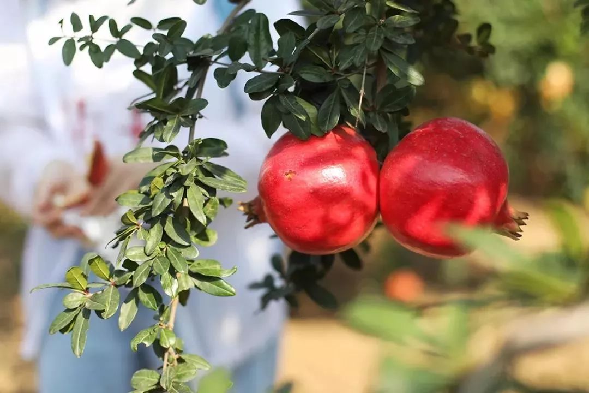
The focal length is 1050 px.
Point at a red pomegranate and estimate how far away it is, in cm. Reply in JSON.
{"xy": [445, 187], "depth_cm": 70.5}
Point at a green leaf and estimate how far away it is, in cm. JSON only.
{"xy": [259, 39], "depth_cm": 76.7}
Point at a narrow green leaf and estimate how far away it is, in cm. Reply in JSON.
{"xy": [80, 332], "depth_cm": 69.7}
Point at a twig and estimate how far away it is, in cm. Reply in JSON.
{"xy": [361, 93], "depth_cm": 72.4}
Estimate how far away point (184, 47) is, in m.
0.79
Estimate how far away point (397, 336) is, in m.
0.49
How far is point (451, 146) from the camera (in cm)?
71.9
